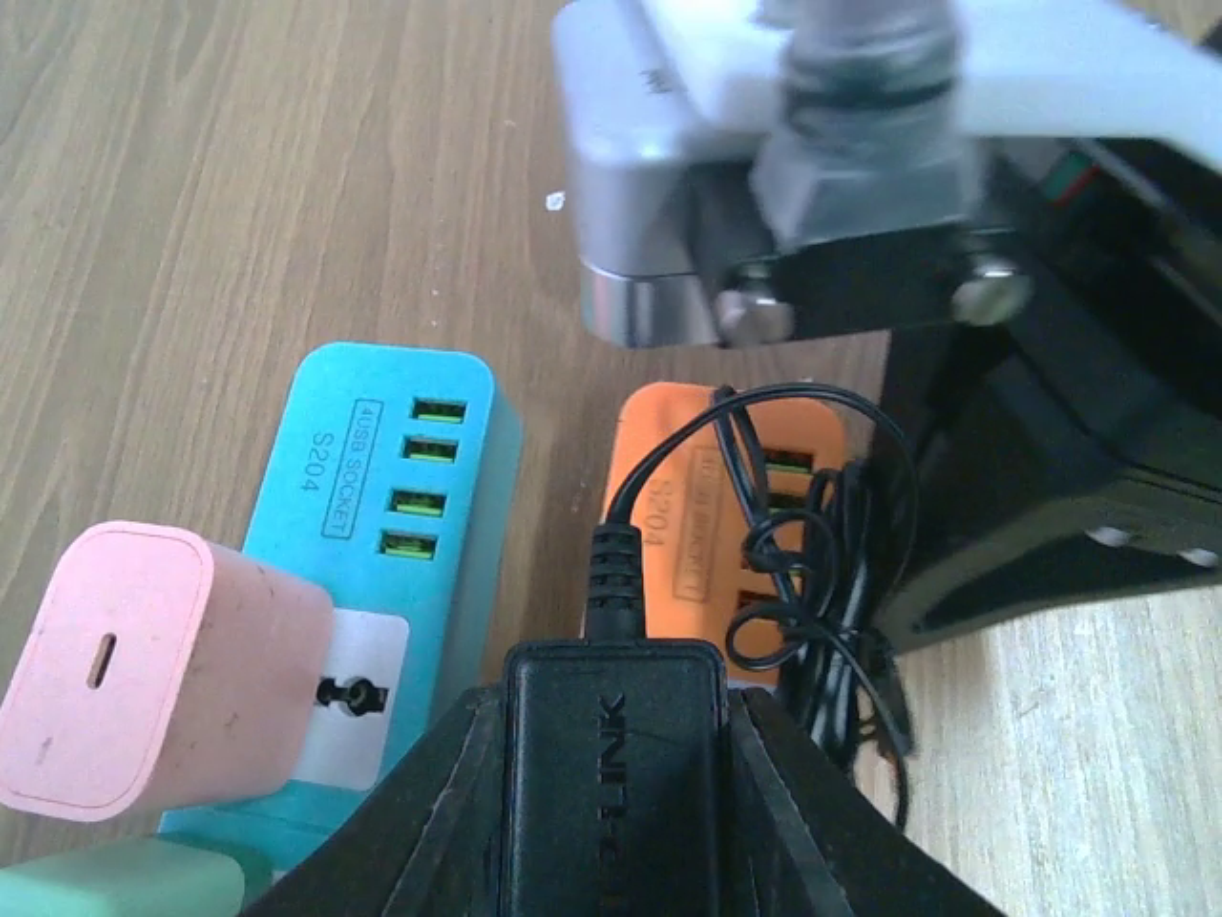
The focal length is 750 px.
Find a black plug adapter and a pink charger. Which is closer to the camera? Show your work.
Black plug adapter: pixel (617, 753), depth: about 8.1 cm
Pink charger: pixel (163, 688), depth: about 10.9 cm
Depths: 8.1 < 10.9
Closer: black plug adapter
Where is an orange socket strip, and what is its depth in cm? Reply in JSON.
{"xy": [690, 520], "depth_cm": 15.3}
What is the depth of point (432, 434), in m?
0.17
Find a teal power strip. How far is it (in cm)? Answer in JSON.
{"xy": [392, 467], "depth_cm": 16.5}
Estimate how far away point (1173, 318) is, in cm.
8.2
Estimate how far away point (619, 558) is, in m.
0.10
